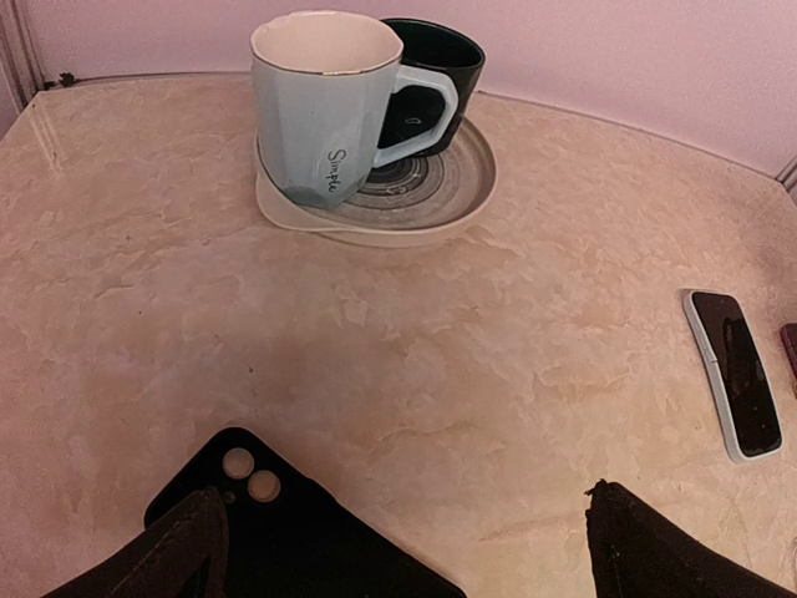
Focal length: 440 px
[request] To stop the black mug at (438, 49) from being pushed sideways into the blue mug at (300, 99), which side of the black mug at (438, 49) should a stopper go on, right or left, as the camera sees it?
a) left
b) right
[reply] a
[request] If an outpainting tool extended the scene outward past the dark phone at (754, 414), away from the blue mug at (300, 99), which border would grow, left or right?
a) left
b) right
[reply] b
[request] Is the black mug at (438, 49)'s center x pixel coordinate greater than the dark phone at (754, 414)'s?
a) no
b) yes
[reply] a
